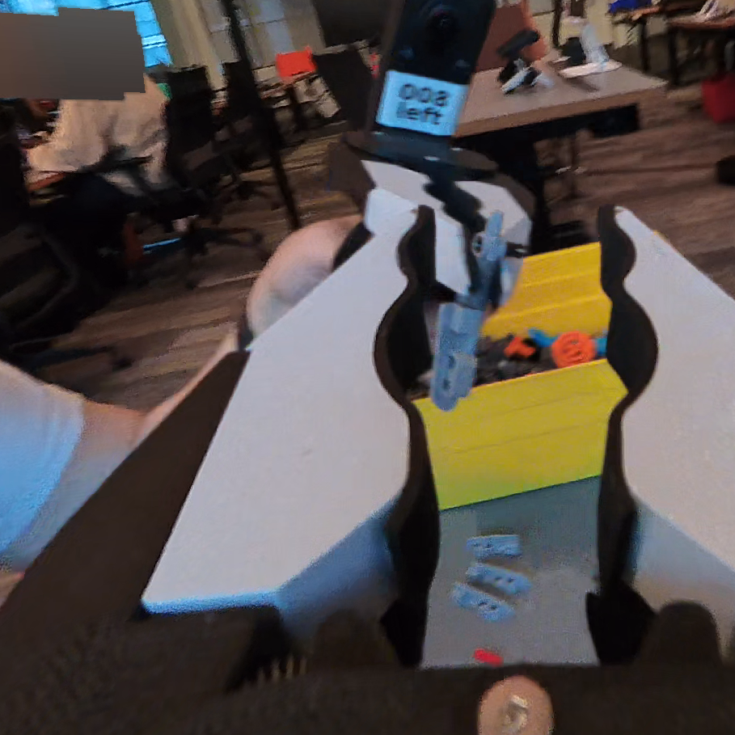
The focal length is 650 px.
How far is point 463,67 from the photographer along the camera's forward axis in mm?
294

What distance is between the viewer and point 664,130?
402.3 cm

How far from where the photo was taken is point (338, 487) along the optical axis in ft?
0.259

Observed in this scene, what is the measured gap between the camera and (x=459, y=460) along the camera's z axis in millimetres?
460

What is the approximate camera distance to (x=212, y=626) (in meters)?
0.070

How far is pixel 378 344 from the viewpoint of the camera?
9.7 centimetres

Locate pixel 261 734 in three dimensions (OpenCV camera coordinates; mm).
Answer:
(-6, 27, 58)

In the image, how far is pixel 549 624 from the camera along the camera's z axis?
0.381m

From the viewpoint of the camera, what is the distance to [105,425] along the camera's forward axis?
50.3 cm

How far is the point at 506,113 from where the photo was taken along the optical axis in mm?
1481

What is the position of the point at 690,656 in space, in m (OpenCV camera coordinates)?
(0.029, 0.025, 0.056)
